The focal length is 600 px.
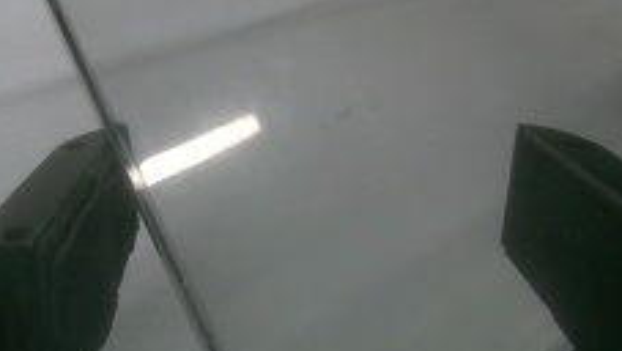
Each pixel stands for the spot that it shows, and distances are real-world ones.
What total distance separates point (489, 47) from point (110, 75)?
12.6 centimetres

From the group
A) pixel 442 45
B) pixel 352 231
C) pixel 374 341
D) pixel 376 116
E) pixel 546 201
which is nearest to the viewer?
pixel 546 201

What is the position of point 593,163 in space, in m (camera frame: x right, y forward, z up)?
(0.040, 0.089, 0.002)

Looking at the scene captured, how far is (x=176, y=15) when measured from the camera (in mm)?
162

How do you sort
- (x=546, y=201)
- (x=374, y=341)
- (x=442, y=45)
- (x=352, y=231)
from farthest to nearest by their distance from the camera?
(x=442, y=45), (x=352, y=231), (x=374, y=341), (x=546, y=201)

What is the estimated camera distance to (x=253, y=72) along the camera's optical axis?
0.537 ft

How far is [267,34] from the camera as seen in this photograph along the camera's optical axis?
0.170 metres

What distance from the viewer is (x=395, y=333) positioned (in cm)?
13.2

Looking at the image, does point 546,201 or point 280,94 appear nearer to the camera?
point 546,201

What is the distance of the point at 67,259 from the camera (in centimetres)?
6.9

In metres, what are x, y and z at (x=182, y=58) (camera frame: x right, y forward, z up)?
(-0.035, 0.157, 0.031)

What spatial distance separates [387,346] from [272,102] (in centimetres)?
7.0

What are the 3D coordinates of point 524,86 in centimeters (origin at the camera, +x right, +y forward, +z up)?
(7.0, 20.0, 3.0)

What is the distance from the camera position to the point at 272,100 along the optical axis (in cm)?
16.3

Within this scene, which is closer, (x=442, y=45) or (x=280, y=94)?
(x=280, y=94)

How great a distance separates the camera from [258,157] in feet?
0.493

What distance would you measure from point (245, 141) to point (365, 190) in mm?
35

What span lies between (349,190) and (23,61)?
0.091m

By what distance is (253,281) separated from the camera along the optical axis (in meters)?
0.125

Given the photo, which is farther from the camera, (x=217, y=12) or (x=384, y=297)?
(x=217, y=12)

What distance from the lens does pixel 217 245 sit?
12.7 cm

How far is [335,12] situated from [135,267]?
10.6cm

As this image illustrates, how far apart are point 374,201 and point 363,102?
0.031m
